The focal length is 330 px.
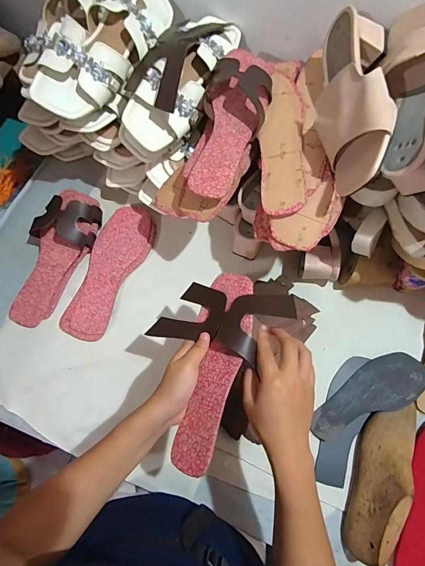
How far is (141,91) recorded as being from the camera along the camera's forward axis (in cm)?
49.6

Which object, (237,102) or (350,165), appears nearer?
(350,165)

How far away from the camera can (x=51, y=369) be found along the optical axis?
0.546 m

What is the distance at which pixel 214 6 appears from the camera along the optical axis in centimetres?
55.8

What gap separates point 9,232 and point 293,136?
0.513 meters

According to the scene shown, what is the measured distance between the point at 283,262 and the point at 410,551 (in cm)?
48.5

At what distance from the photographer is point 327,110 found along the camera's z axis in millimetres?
425

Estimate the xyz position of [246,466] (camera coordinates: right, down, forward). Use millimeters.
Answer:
(53, 284, 484)

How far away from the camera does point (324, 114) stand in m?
0.429

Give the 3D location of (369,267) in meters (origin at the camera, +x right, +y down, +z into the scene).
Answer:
(0.266, -0.023, 0.554)

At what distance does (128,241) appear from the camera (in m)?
0.608

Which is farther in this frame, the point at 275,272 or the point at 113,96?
the point at 275,272

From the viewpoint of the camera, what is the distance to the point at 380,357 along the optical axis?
537mm

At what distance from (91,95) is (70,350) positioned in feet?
1.255

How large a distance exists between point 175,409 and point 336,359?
0.314 meters

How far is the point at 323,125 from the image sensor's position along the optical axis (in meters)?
0.432

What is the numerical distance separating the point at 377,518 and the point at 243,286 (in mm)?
365

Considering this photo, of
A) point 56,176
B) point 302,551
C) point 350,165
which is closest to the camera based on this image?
point 302,551

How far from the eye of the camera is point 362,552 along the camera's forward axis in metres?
0.409

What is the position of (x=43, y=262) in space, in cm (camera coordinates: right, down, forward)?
(-28.7, -3.2, 58.5)

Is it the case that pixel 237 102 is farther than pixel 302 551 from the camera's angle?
Yes

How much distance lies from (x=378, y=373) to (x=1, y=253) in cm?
67.8

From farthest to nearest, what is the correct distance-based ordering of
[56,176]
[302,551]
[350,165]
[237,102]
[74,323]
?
[56,176] > [74,323] > [237,102] > [350,165] > [302,551]
